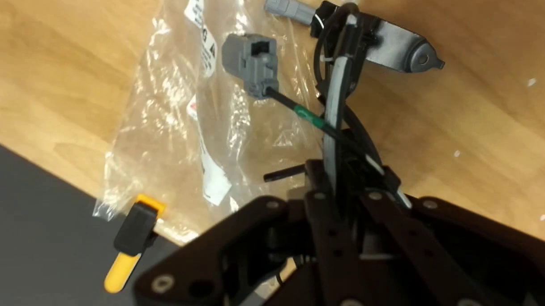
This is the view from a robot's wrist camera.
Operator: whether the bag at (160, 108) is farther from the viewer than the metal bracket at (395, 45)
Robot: Yes
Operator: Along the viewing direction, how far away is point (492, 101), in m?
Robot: Depth: 0.27 m.
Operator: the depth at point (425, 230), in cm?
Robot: The depth is 10 cm.
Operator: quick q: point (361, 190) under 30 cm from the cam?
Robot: Yes
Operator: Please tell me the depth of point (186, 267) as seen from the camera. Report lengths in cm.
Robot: The camera is 9 cm from point (186, 267).
